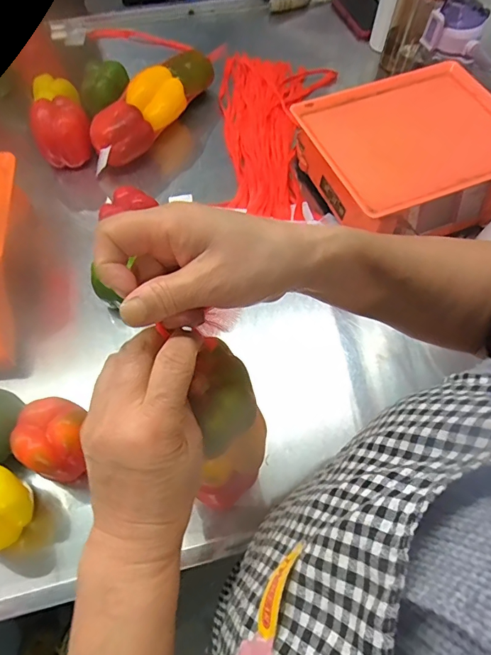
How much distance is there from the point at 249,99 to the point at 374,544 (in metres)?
0.872

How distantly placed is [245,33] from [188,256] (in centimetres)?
108.0

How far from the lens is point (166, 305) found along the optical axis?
23.8cm

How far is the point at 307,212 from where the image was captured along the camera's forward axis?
0.709 m

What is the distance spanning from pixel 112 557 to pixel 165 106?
722 mm

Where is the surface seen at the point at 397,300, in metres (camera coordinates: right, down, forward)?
(0.112, -0.020, 0.313)

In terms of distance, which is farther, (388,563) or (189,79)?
(189,79)

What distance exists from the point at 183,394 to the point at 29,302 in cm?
51.9

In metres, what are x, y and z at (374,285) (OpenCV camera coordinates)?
(0.091, -0.029, 0.298)

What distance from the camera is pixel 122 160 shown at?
74.1cm

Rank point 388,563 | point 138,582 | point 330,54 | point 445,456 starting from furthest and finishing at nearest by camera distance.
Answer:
1. point 330,54
2. point 138,582
3. point 445,456
4. point 388,563

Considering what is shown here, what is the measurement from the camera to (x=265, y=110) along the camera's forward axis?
0.829 meters

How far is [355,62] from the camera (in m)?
1.005

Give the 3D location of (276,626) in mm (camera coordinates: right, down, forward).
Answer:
(14, 137, 195)

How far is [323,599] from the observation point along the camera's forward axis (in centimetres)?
18.8

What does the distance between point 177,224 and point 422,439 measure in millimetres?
173

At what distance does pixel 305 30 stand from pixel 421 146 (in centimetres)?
61.4

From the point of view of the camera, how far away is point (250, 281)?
239mm

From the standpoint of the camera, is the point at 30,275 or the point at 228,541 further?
the point at 30,275

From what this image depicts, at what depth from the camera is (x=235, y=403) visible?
30.5 cm

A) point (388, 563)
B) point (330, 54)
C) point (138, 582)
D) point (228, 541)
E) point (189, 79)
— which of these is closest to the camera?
point (388, 563)

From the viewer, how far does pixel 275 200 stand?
2.338 ft

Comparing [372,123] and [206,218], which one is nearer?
[206,218]
